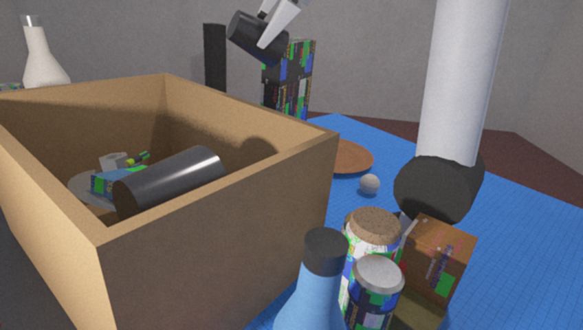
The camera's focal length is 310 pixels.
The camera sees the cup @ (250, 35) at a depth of 0.585 meters.
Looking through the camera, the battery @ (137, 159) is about 0.480 meters away.
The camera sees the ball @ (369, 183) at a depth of 0.681 meters.
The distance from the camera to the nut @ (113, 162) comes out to 0.476 meters.
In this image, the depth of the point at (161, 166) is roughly 0.340 meters.
